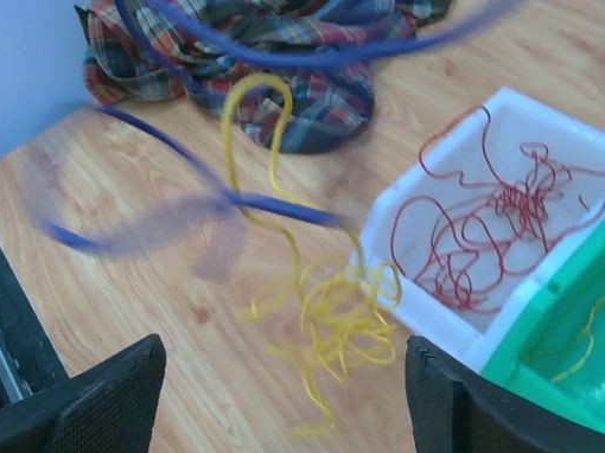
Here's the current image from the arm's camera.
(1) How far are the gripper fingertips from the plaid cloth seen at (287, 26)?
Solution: 43 centimeters
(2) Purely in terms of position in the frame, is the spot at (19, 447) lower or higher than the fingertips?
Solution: Lower
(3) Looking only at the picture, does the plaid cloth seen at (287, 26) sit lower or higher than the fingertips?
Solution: Higher
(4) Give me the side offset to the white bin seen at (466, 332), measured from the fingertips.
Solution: Right: 11 centimeters
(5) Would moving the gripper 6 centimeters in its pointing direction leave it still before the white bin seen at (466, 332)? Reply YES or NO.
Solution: YES
